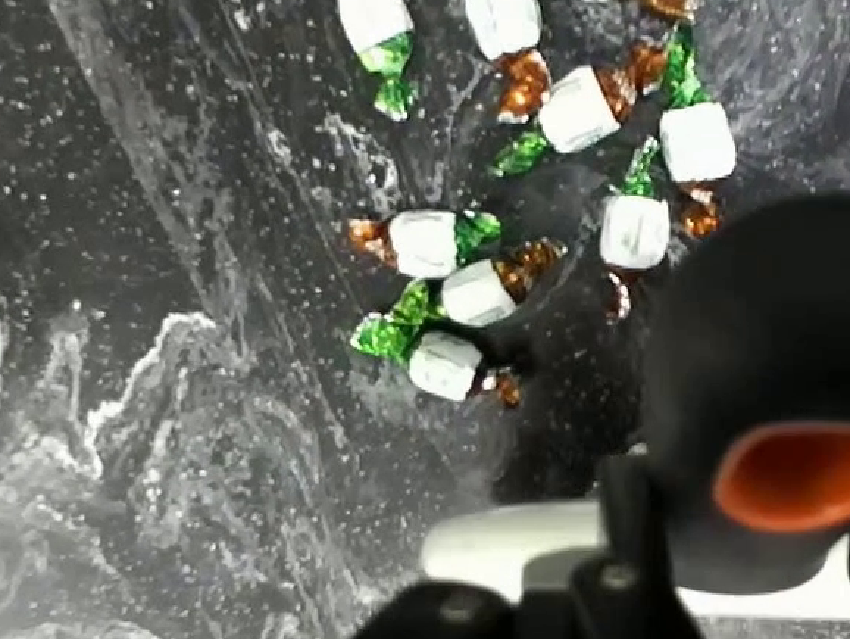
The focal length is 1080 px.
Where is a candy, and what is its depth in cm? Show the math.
Position in the image: (424, 240)
Edge pixels: (357, 246), (489, 242)
Span in pixels = √((489 - 357)² + (246 - 242)²) = 132 px
Actual span ≈ 4.5 cm
Distance = focal length · actual span / span in pixels = 1080 · 4.5 / 132 = 36.8 cm
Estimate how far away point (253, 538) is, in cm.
42.4
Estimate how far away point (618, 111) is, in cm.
32.4
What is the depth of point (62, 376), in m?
0.42
